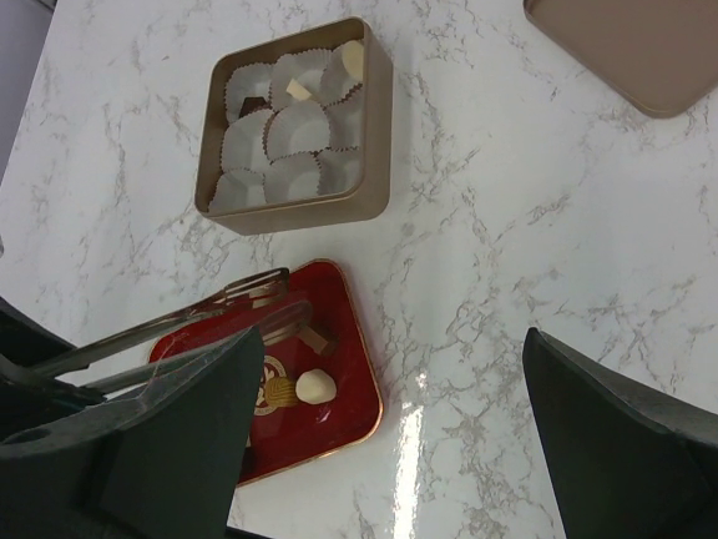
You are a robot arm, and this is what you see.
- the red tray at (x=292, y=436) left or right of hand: left
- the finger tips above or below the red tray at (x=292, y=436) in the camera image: above
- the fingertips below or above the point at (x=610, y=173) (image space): below
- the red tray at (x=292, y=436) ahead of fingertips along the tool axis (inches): 3.6
